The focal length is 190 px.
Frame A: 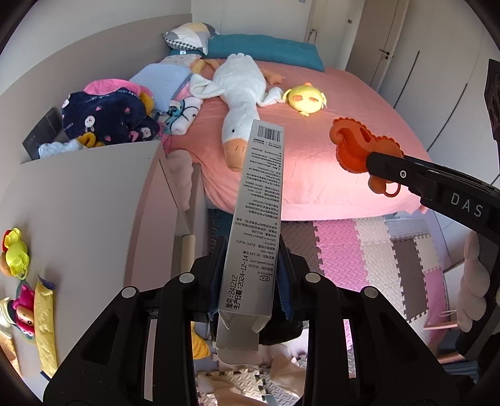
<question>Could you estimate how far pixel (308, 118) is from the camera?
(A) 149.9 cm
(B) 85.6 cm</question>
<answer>(B) 85.6 cm</answer>
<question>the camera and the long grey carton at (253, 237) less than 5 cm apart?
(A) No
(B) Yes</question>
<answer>(A) No</answer>
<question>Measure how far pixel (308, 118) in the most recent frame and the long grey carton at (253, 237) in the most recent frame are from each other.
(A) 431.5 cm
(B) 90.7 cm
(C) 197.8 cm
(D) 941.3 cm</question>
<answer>(B) 90.7 cm</answer>
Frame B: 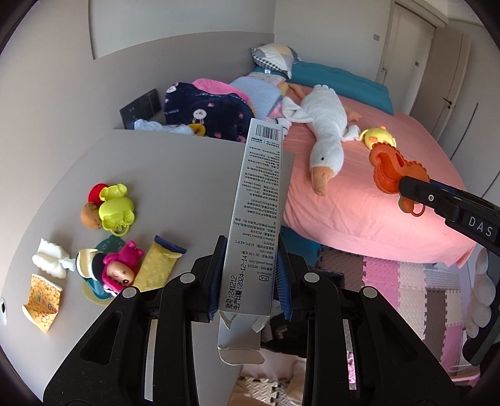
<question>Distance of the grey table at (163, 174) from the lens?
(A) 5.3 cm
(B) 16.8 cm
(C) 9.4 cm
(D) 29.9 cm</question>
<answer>(D) 29.9 cm</answer>
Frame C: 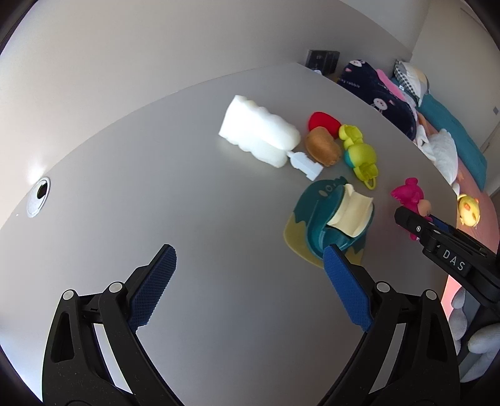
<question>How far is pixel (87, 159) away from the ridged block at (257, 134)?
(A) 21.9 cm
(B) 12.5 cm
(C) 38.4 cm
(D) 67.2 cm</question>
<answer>(A) 21.9 cm</answer>
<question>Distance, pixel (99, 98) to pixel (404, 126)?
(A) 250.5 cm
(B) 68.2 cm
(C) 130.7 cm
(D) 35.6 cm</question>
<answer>(B) 68.2 cm</answer>
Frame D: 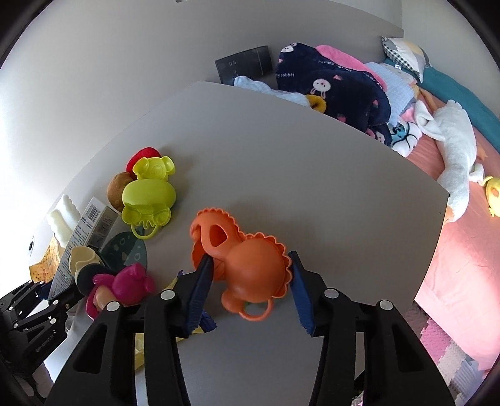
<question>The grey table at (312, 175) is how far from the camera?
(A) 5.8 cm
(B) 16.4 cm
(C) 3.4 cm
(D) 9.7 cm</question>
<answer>(B) 16.4 cm</answer>
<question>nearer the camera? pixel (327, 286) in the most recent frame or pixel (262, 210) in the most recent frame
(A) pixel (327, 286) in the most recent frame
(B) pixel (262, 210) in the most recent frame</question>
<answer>(A) pixel (327, 286) in the most recent frame</answer>
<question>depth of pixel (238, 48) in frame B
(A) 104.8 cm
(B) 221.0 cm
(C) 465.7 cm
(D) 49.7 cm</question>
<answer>(A) 104.8 cm</answer>
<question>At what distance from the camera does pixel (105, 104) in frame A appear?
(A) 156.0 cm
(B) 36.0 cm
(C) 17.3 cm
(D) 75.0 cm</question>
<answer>(B) 36.0 cm</answer>
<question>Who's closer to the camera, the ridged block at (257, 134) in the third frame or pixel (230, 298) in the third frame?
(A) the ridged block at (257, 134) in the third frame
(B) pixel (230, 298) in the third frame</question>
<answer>(B) pixel (230, 298) in the third frame</answer>
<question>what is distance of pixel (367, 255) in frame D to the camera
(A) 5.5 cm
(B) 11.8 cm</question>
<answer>(B) 11.8 cm</answer>
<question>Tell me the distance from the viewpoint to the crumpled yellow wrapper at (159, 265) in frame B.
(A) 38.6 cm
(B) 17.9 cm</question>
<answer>(B) 17.9 cm</answer>
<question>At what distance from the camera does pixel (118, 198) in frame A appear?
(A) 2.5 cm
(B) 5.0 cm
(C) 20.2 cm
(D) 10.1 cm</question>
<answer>(C) 20.2 cm</answer>
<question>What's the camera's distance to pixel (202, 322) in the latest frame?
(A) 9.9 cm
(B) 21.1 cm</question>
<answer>(A) 9.9 cm</answer>
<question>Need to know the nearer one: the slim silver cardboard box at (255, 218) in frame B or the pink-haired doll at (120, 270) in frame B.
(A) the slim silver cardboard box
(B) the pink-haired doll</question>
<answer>(A) the slim silver cardboard box</answer>
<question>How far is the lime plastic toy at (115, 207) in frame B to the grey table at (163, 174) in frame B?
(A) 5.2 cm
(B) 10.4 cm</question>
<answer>(B) 10.4 cm</answer>
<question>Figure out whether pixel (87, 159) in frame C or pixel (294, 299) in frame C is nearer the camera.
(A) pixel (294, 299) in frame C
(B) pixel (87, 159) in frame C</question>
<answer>(A) pixel (294, 299) in frame C</answer>
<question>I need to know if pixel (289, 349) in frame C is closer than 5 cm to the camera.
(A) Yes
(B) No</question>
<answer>(B) No</answer>
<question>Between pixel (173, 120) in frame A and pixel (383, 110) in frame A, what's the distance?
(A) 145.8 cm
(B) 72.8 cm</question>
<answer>(A) 145.8 cm</answer>
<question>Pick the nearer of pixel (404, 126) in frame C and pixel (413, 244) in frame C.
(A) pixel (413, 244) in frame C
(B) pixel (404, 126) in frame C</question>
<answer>(A) pixel (413, 244) in frame C</answer>
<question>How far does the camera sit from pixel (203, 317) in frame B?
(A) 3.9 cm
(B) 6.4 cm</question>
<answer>(B) 6.4 cm</answer>
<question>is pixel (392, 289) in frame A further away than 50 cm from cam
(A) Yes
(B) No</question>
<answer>(A) Yes</answer>
